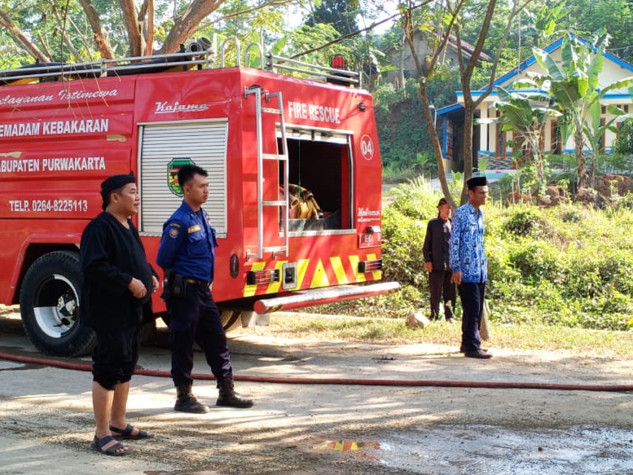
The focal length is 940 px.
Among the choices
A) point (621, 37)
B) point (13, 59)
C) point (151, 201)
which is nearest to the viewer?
point (151, 201)

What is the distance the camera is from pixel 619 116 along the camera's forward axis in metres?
24.4

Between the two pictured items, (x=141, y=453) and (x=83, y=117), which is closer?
(x=141, y=453)

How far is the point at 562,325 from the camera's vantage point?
39.9 ft

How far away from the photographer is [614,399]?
7369 millimetres

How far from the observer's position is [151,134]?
9.06 m

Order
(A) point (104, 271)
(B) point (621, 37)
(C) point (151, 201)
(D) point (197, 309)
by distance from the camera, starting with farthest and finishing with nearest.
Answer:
1. (B) point (621, 37)
2. (C) point (151, 201)
3. (D) point (197, 309)
4. (A) point (104, 271)

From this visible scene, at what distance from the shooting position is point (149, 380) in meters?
8.47

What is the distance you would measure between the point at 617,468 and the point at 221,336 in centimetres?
305

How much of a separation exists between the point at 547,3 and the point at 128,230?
36.2 m

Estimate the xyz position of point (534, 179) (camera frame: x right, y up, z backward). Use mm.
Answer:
(5457, 1446, -23453)

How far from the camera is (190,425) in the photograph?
6.64m

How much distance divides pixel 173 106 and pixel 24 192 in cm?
201

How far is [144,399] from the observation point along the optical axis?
757 cm

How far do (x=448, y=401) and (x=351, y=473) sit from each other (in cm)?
213

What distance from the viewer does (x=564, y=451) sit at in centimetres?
584

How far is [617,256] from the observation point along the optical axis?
13.9m

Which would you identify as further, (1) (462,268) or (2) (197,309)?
(1) (462,268)

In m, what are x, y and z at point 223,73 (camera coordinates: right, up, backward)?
(-0.84, 1.49, -8.68)

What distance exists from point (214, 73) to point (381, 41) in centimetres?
3642

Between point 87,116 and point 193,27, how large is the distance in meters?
4.40

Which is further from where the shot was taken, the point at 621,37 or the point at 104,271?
the point at 621,37

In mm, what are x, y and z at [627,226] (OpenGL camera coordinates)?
(5820, 200, -17459)
